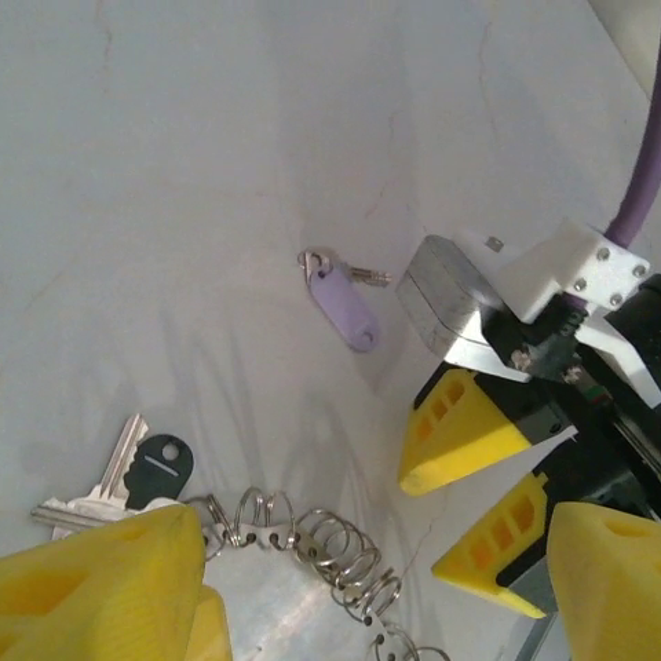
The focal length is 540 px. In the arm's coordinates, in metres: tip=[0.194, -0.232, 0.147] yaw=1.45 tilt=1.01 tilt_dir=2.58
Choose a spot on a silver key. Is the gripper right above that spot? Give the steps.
Silver key: at (120, 457)
Where the gripper would land: (170, 553)
Gap right in the image ≈ -0.023 m
Gap up in the image ≈ 0.032 m
Image right, in the arm's axes = (cos(yaw), sin(yaw)) = (cos(1.45), sin(1.45)) = (0.121, 0.993)
Image up, in the arm's axes = (-sin(yaw), cos(yaw)) = (-0.993, 0.121)
Move = gap right × image right + gap up × image up = -0.023 × (0.121, 0.993) + 0.032 × (-0.993, 0.121) = (-0.035, -0.019) m
Target = tip + move = (0.194, -0.232) + (-0.035, -0.019) = (0.159, -0.251) m
Distance to move = √((-0.035)² + (-0.019)²) = 0.040 m
Lined up (within 0.02 m)? 0.040 ≥ 0.02, so no
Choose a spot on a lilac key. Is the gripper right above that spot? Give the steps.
Lilac key: at (343, 306)
Where the gripper would land: (170, 553)
Gap right in the image ≈ 0.068 m
Gap up in the image ≈ 0.117 m
Image right, in the arm's axes = (cos(yaw), sin(yaw)) = (cos(1.45), sin(1.45)) = (0.121, 0.993)
Image up, in the arm's axes = (-sin(yaw), cos(yaw)) = (-0.993, 0.121)
Move = gap right × image right + gap up × image up = 0.068 × (0.121, 0.993) + 0.117 × (-0.993, 0.121) = (-0.108, 0.082) m
Target = tip + move = (0.194, -0.232) + (-0.108, 0.082) = (0.086, -0.150) m
Distance to move = √((-0.108)² + 0.082²) = 0.136 m
Lined up (within 0.02 m)? 0.136 ≥ 0.02, so no
